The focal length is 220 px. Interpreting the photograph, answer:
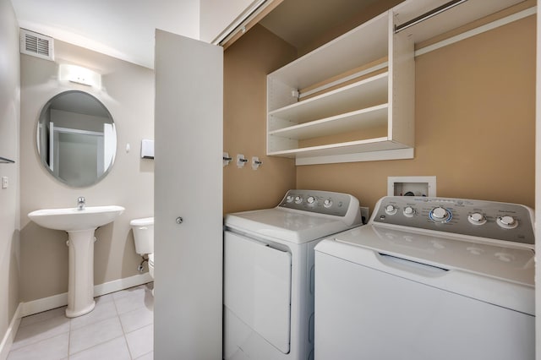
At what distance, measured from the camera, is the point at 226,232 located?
1506 mm

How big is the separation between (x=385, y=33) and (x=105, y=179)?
2.85 meters

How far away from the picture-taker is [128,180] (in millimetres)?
2551

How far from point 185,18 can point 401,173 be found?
83.9 inches

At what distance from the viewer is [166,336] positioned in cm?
128

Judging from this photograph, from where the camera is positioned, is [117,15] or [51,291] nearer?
[117,15]

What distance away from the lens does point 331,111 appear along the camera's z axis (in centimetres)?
174

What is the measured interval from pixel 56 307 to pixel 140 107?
223cm

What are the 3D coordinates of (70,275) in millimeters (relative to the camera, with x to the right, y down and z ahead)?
(-1890, 899, 2078)

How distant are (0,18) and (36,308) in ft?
7.79

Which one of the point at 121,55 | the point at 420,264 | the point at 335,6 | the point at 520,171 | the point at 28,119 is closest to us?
the point at 420,264

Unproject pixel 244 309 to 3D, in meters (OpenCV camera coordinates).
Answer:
(-0.16, 0.79, 1.33)

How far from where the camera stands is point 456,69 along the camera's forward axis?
1.30 meters

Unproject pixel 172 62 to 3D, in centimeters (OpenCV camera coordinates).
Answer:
(-58, -69, 129)

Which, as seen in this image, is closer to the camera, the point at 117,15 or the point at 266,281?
the point at 266,281

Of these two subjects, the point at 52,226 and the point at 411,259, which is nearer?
the point at 411,259

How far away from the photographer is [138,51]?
236cm

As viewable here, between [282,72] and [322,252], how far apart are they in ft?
4.84

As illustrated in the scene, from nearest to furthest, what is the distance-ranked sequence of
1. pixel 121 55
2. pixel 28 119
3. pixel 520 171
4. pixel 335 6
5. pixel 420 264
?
pixel 420 264 → pixel 520 171 → pixel 335 6 → pixel 28 119 → pixel 121 55

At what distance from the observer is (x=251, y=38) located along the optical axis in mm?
1817

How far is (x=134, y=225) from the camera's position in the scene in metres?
2.45

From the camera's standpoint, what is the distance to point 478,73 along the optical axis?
122 centimetres

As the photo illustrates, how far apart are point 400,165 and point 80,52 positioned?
3.18 m
